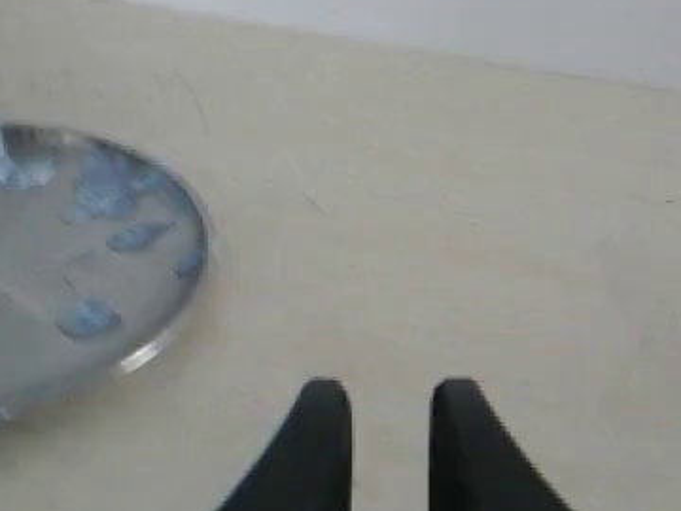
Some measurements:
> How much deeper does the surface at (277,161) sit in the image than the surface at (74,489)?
Just about 18.5 centimetres.
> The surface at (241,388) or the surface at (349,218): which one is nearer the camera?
The surface at (241,388) is the nearer one.
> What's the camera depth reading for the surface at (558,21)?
Approximately 63.8 centimetres.
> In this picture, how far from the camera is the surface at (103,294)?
I'd estimate 42.2 centimetres.
